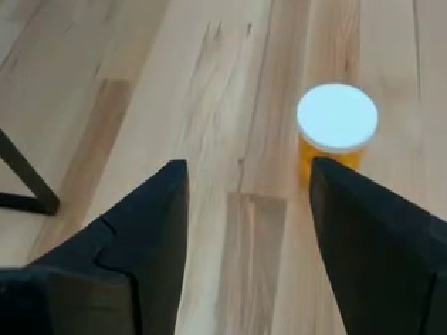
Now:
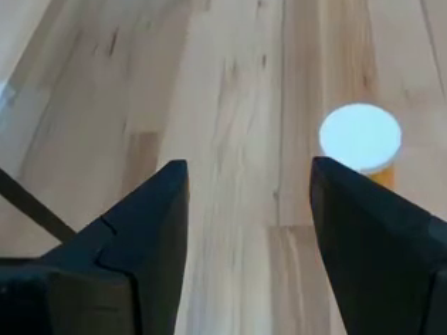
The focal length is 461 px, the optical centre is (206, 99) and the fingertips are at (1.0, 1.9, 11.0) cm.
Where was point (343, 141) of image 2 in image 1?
[320, 119]
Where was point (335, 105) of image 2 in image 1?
[315, 83]
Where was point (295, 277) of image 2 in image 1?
[249, 245]
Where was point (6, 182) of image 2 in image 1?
out of view
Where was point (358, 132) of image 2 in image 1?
[336, 112]
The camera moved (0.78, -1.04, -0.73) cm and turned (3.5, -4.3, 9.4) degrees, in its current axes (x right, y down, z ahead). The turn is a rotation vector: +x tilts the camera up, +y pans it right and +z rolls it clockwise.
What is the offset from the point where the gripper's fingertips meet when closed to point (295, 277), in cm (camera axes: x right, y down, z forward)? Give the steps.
Match in image 1: (249, 245)
Lens distortion: small, but the shift is too small to rely on once the turn is undone
Depth ~ 28.7 cm
Right of the camera = (x - centre x) * depth / focal length = (295 - 206) * 28.7 / 461 = 5.5 cm
Down from the camera = (y - centre y) * depth / focal length = (277 - 99) * 28.7 / 461 = 11.1 cm
Offset = (right, down, depth) - fingertips = (5.5, 11.1, 28.7) - (1.0, 1.9, 11.0) = (4.5, 9.2, 17.7) cm
Between the fingers? no
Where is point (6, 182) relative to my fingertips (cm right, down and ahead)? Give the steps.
Match in image 1: out of view, so can't triangulate
Depth ~ 23.4 cm
Right of the camera = (x - centre x) * depth / focal length = (6 - 206) * 23.4 / 461 = -10.2 cm
Down from the camera = (y - centre y) * depth / focal length = (182 - 99) * 23.4 / 461 = 4.2 cm
Offset = (right, down, depth) - fingertips = (-10.2, 4.2, 23.4) - (1.0, 1.9, 11.0) = (-11.2, 2.3, 12.4) cm
Between the fingers? no
